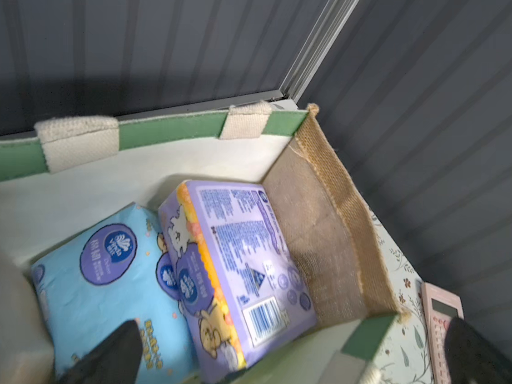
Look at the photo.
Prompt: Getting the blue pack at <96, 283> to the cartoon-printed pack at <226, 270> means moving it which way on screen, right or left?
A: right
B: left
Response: A

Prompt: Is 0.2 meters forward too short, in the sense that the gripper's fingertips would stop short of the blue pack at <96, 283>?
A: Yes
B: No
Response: B

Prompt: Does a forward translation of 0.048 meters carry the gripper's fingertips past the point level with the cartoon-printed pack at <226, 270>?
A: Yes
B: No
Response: B

